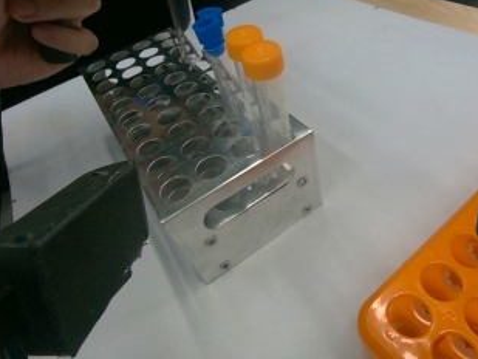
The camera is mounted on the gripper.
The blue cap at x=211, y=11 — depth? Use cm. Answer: 21.6 cm
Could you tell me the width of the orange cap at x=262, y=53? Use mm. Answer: 20 mm
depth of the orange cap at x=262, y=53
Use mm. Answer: 166 mm
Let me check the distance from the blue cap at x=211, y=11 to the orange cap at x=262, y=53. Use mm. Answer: 77 mm
